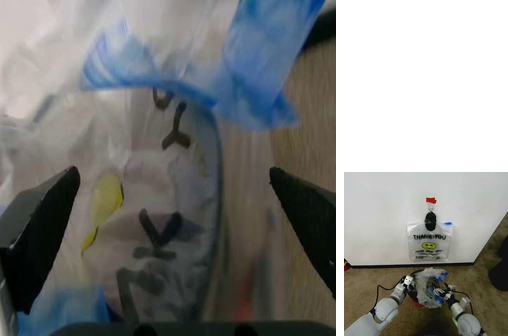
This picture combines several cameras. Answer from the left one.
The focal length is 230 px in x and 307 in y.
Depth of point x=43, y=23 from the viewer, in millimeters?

405 millimeters

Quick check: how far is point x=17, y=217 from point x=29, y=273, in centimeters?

1.5 centimeters

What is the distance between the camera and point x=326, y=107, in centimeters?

35.6 centimeters

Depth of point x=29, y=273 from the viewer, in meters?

0.072 meters

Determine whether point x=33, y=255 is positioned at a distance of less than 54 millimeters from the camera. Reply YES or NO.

NO

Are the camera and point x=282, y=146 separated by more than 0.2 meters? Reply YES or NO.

YES

